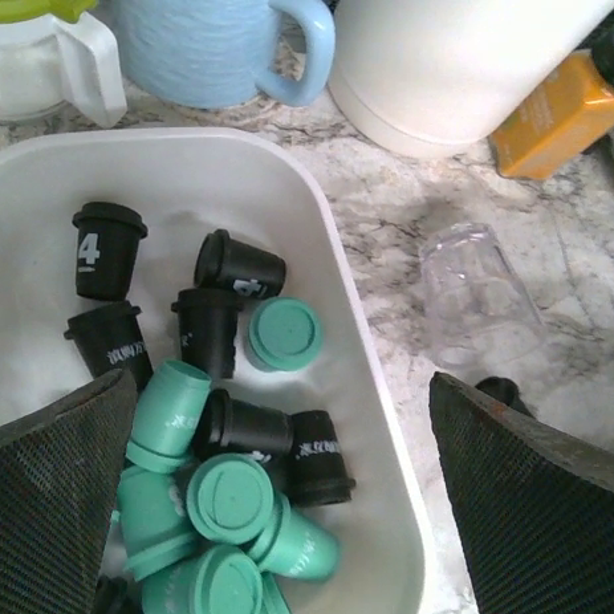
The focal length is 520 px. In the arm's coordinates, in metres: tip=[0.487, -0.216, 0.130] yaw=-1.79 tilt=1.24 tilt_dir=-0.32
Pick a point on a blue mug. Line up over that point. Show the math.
Blue mug: pixel (199, 53)
Spot straight below the gripper: (211, 427)
Error right in the image ≈ -0.019 m
Error up in the image ≈ 0.192 m
Image right, in the arm's axes = (cos(yaw), sin(yaw)) = (cos(-1.79), sin(-1.79)) = (-0.217, -0.976)
Image up, in the arm's axes = (-sin(yaw), cos(yaw)) = (0.976, -0.217)
Move = error right * image right + error up * image up = -0.019 * (-0.217, -0.976) + 0.192 * (0.976, -0.217) = (0.192, -0.023) m
Target = tip + move = (0.487, -0.216) + (0.192, -0.023) = (0.679, -0.239) m
Length of the move = sqrt(0.192^2 + (-0.023)^2) = 0.193 m
Already lined up (within 0.02 m)? 0.193 >= 0.02, so no
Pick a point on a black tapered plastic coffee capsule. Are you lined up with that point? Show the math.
Black tapered plastic coffee capsule: pixel (235, 265)
Spot straight below the gripper: (211, 427)
Error right in the image ≈ 0.008 m
Error up in the image ≈ 0.080 m
Image right, in the arm's axes = (cos(yaw), sin(yaw)) = (cos(-1.79), sin(-1.79)) = (-0.217, -0.976)
Image up, in the arm's axes = (-sin(yaw), cos(yaw)) = (0.976, -0.217)
Move = error right * image right + error up * image up = 0.008 * (-0.217, -0.976) + 0.080 * (0.976, -0.217) = (0.076, -0.025) m
Target = tip + move = (0.487, -0.216) + (0.076, -0.025) = (0.563, -0.241) m
Length of the move = sqrt(0.076^2 + (-0.025)^2) = 0.080 m
Lined up (within 0.02 m)? 0.080 >= 0.02, so no
